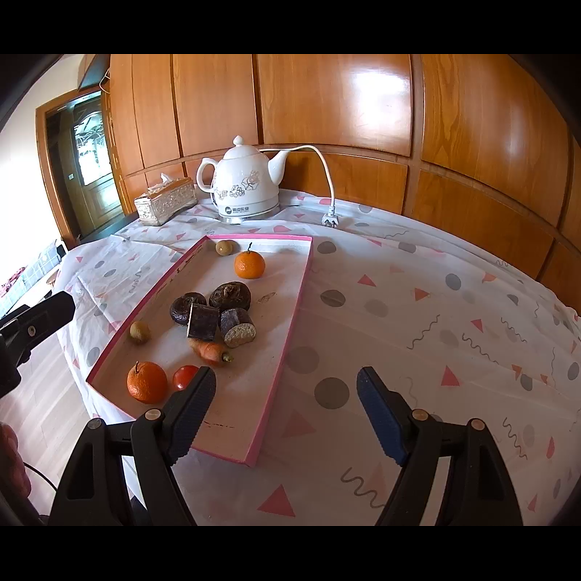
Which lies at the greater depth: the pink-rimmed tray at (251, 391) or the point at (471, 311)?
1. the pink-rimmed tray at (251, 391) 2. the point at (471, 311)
2.
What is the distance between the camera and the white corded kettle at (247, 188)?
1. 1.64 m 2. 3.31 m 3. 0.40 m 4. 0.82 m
3.
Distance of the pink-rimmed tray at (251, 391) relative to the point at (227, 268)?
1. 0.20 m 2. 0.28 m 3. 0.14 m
1.
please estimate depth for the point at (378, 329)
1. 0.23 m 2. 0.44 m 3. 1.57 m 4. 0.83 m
1.
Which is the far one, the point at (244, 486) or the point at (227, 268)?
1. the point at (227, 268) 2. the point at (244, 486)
1.
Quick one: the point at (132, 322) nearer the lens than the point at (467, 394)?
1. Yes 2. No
2.
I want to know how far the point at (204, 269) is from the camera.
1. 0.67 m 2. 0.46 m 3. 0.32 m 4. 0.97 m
3.
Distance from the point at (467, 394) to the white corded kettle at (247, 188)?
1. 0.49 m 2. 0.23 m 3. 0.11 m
1.
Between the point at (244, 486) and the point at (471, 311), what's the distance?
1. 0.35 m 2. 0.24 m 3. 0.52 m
1.
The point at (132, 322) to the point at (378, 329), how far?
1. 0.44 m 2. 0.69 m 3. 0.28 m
3.
